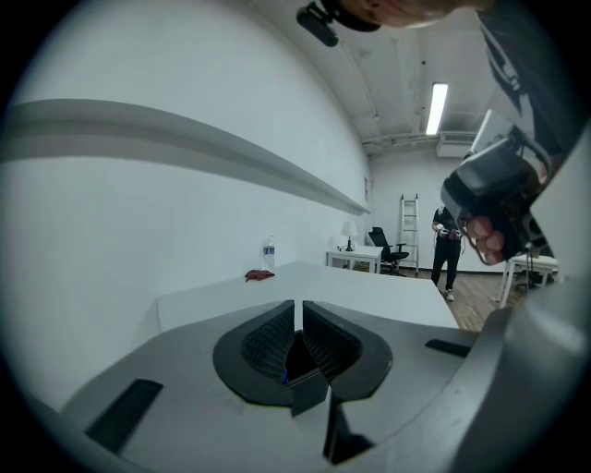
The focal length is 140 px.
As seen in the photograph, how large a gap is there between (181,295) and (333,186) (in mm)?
1361

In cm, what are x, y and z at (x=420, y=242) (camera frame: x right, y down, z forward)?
(292.5, 17.3, 267.8)

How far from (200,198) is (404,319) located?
2.806 feet

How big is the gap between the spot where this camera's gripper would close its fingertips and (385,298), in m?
0.51

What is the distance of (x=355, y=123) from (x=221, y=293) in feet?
10.07

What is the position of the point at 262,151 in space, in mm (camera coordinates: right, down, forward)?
(-171, -411, 616)

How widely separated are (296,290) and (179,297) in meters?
0.48

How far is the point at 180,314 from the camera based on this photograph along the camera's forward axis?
32.8 cm

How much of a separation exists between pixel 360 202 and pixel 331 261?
1.33 m

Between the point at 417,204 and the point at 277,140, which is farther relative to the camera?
the point at 417,204

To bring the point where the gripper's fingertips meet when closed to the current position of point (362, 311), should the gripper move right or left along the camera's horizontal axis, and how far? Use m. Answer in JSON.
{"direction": "right", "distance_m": 0.202}

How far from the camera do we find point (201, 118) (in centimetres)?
34.4

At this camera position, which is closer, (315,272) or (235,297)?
(235,297)

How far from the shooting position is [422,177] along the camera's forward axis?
257.3 centimetres

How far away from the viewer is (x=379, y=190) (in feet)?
10.64

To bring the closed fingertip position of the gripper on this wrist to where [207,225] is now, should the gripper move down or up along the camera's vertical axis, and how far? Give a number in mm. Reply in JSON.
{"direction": "up", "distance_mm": 94}

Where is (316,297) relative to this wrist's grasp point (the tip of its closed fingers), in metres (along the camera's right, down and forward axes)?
(0.065, 0.187, 0.403)

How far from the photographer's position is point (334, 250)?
1568 millimetres

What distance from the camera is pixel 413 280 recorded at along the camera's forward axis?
59.3 centimetres

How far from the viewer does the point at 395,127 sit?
2.06 meters

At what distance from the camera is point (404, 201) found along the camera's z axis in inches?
112.52

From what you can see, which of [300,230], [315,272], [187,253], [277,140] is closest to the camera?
[187,253]

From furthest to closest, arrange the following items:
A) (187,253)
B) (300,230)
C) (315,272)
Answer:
(300,230) > (315,272) > (187,253)

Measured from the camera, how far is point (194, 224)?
0.50 metres

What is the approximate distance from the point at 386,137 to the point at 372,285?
3.22 m

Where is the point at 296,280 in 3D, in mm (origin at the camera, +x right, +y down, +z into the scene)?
(-3, 231, 690)

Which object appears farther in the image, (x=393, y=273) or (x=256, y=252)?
(x=393, y=273)
